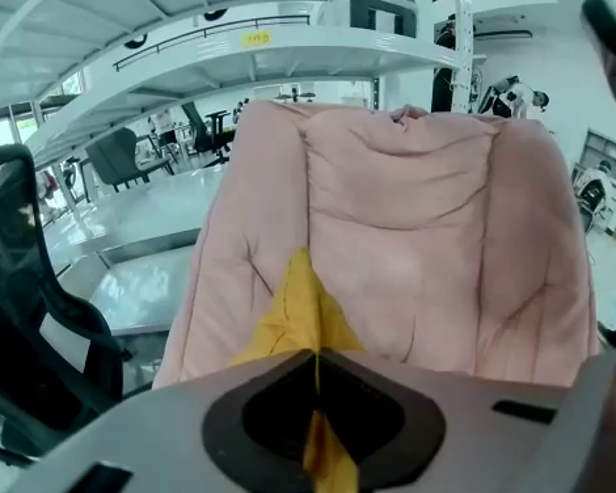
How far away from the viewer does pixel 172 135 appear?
131.14 inches

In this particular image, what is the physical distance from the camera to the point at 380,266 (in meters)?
0.365

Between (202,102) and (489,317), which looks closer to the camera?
(489,317)

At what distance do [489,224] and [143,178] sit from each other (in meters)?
1.680

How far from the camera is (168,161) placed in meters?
1.265

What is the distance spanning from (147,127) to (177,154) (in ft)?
2.851

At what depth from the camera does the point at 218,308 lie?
25.5 cm

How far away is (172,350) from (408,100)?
1.197 meters

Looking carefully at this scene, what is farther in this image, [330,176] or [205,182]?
[205,182]

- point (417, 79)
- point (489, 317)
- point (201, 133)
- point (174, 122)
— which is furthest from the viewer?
point (174, 122)

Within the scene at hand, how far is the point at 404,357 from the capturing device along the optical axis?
336mm

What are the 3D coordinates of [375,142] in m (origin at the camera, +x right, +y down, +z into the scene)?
(0.115, -0.179, 0.305)

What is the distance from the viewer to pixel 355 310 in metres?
0.367

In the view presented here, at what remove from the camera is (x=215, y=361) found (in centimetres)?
22.0

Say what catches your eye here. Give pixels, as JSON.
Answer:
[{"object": "cushion", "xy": [298, 308]}]

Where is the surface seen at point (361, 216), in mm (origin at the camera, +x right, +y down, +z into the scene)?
(100, -56, 364)

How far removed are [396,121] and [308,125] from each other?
0.162m

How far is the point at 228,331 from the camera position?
0.248 metres
